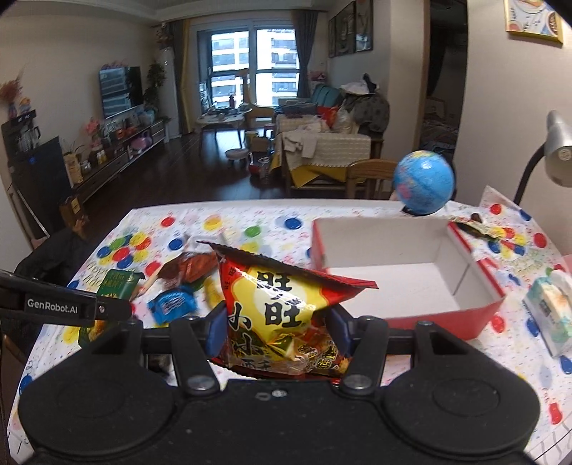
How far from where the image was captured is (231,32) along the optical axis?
3647 millimetres

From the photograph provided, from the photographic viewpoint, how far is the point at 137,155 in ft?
10.428

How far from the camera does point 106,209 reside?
222.6 cm

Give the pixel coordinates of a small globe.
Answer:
[423,182]

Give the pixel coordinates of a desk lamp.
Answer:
[557,150]

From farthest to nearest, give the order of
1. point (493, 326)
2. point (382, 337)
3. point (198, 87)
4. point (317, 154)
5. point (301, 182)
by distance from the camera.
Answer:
point (198, 87) → point (301, 182) → point (317, 154) → point (493, 326) → point (382, 337)

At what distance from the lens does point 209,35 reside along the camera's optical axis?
3667mm

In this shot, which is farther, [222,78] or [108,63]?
[222,78]

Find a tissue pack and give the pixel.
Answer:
(552, 315)

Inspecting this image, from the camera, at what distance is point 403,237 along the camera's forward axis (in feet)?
1.550

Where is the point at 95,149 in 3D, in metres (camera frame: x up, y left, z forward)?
(1.133, 2.223, 2.484)

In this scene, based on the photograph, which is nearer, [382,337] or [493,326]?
[382,337]

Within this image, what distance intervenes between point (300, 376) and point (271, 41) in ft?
17.071

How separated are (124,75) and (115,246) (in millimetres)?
3862

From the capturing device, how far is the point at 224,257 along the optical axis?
0.143 m

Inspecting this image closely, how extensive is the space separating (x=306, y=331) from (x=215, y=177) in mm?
2813

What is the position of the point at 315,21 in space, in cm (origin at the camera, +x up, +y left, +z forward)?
(379.0, -60.0, 333.5)

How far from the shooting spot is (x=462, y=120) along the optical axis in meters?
0.965

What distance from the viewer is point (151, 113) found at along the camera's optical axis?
11.872ft

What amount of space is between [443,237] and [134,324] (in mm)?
545
